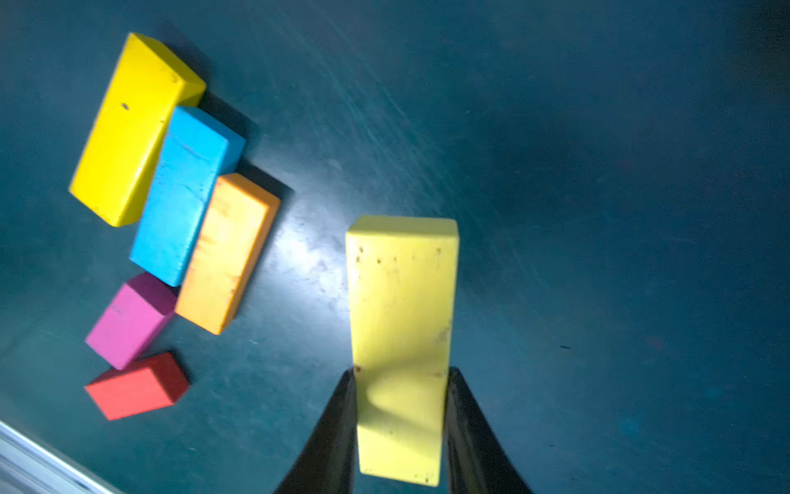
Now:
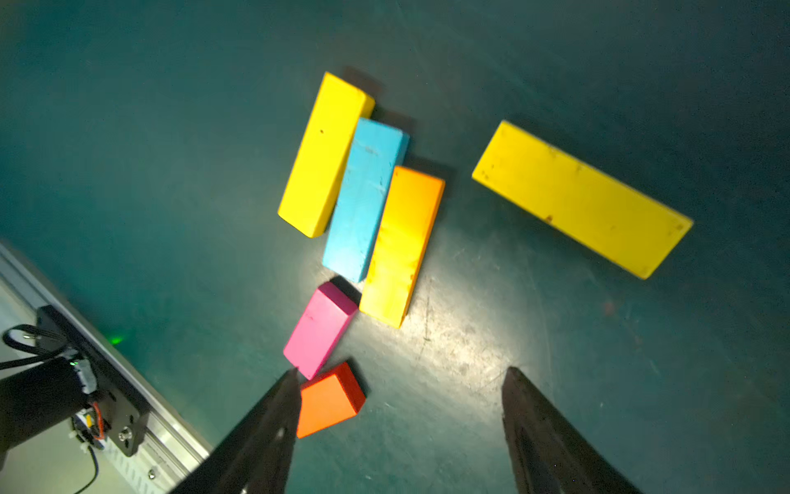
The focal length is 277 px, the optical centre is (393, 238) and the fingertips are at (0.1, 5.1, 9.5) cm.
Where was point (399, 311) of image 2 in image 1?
[219, 320]
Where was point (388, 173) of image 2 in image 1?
[210, 180]
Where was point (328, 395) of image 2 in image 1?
[140, 386]
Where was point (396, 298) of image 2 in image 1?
[216, 308]
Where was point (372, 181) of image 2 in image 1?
[190, 185]
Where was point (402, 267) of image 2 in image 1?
[224, 279]
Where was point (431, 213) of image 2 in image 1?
[256, 234]
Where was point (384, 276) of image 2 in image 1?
[204, 285]
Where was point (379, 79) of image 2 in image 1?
[210, 57]
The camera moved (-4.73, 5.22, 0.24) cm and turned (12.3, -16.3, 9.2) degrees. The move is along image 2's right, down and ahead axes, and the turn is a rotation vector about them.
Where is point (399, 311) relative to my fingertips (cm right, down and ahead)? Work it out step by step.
Same point in image 1: (219, 320)
Lens distortion: small
Without the rotation = (219, 320) rotated by (-12.3, 16.3, -9.2) degrees = (322, 396)
Parallax in y = 396 - 311 = 85 px
Pixels from centre = 396 - 238 = 158 px
Depth = (focal length * move down - pixels from centre * move ahead) / parallax = (277 * 5.22 - 158 * 0.24) / 85 = (1445.94 - 37.92) / 85 = 1408.02 / 85 = 16.6 cm
Right of the camera ~ 0.3 cm
Down from the camera ~ 4.1 cm
From the fingertips = (right, down, depth) - fingertips = (0.3, 4.1, 16.6) - (0.1, 5.1, 9.5) = (0.2, -1.0, 7.1) cm
Is that point where the fingertips would close? no
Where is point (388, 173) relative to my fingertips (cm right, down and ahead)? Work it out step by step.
Same point in image 1: (210, 180)
Lens distortion: small
Without the rotation = (210, 180) rotated by (-12.3, 16.3, -9.2) degrees = (307, 264)
Parallax in y = 264 - 173 = 91 px
Pixels from centre = 264 - 238 = 26 px
Depth = (focal length * move down - pixels from centre * move ahead) / parallax = (277 * 5.22 - 26 * 0.24) / 91 = (1445.94 - 6.24) / 91 = 1439.7 / 91 = 15.8 cm
Right of the camera ~ -0.3 cm
Down from the camera ~ -3.4 cm
From the fingertips = (right, down, depth) - fingertips = (-0.3, -3.4, 15.8) - (0.1, 5.1, 9.5) = (-0.4, -8.5, 6.3) cm
Is that point where the fingertips would close? no
